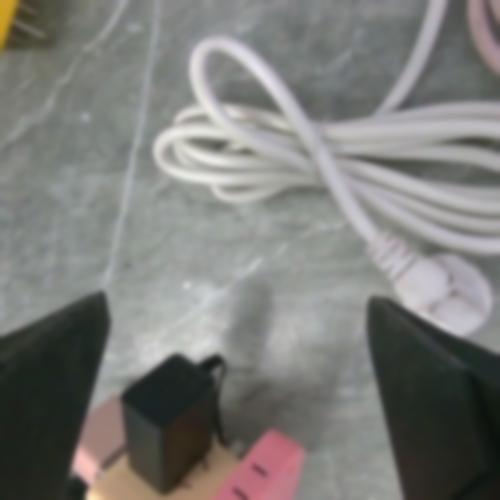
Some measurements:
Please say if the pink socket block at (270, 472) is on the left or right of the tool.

right

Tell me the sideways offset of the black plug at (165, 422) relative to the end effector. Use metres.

left: 0.030

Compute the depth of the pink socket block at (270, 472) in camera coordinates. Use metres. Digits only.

0.184

